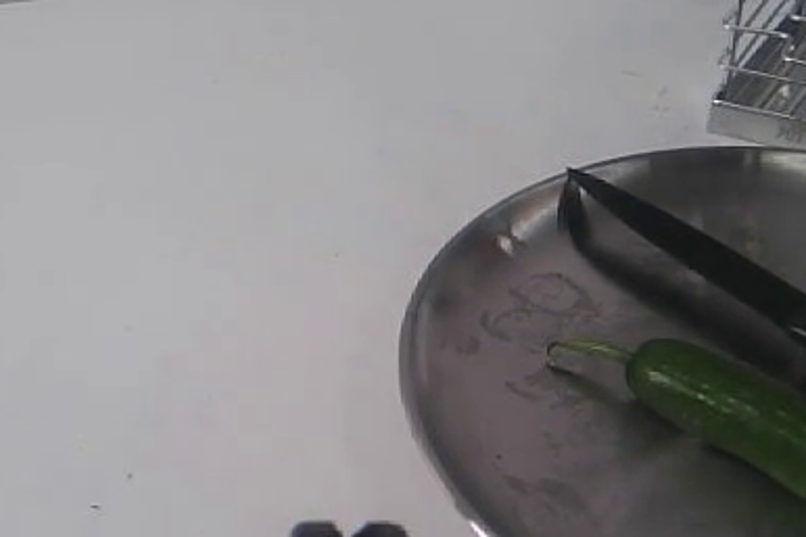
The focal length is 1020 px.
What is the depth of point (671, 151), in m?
0.440
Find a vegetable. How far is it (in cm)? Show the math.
Location: (717, 400)
Endpoints: (687, 430), (724, 358)
Size in pixels = sqrt((724 - 687)^2 + (430 - 358)^2) = 81 px
True size ≈ 2.6 cm
Distance = focal length * true size / size in pixels = 1020 * 2.6 / 81 = 32.7 cm
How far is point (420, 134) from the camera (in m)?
0.506
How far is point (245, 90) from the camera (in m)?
0.563
